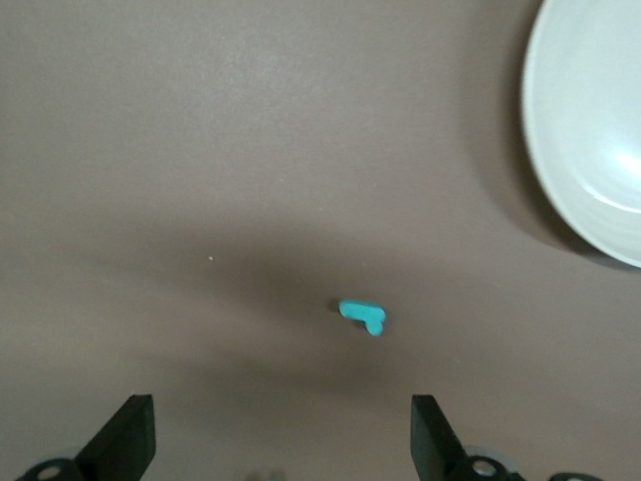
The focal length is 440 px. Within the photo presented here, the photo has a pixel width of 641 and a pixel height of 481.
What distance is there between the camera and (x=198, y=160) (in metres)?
0.23

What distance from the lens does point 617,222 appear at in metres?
0.25

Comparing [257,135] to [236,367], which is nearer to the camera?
[257,135]

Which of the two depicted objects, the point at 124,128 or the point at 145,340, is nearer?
the point at 124,128

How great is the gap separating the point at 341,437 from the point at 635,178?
0.759ft

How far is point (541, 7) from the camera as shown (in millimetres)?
235

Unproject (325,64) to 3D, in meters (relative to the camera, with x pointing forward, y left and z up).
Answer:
(0.229, -0.002, 0.093)

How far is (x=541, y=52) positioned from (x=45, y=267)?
28.8 cm

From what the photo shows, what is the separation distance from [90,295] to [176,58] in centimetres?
13.6

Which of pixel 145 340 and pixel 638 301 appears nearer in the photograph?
pixel 145 340

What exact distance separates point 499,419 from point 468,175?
15.6 centimetres

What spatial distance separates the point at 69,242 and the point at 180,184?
69mm

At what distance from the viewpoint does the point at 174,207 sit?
0.23m

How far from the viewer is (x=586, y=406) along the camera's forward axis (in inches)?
11.10

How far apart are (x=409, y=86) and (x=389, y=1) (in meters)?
0.04

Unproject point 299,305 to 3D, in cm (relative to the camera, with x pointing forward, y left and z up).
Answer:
(25.1, 1.2, -3.7)

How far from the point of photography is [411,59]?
23.3 cm

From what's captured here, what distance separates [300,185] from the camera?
23.9 centimetres

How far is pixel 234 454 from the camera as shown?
0.26 m

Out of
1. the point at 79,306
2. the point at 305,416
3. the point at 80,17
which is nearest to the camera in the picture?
the point at 80,17

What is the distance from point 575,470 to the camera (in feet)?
0.95

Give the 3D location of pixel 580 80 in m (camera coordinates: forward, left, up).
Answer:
(0.240, -0.142, 0.088)

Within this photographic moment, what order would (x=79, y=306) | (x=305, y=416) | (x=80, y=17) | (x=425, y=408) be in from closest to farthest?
(x=425, y=408) → (x=80, y=17) → (x=79, y=306) → (x=305, y=416)
